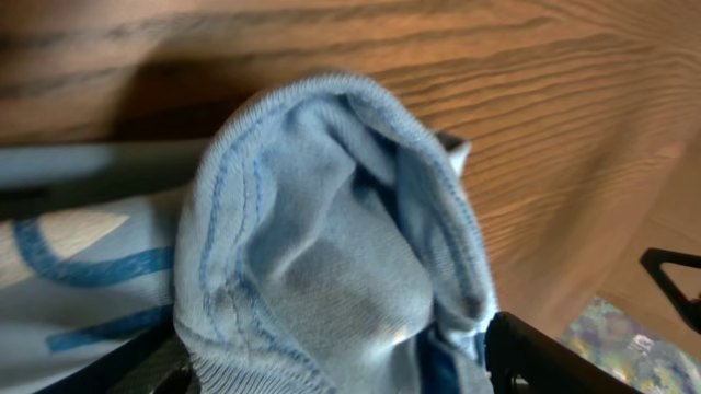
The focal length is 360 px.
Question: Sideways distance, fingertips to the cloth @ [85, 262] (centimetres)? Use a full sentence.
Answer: To line the gripper up with the cloth @ [85, 262], it needs to move 4.5cm to the left.

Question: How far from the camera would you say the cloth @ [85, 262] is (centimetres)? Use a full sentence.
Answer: The cloth @ [85, 262] is at a depth of 6.1cm.

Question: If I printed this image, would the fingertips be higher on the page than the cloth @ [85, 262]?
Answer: No.

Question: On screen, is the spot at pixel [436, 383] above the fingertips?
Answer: No.

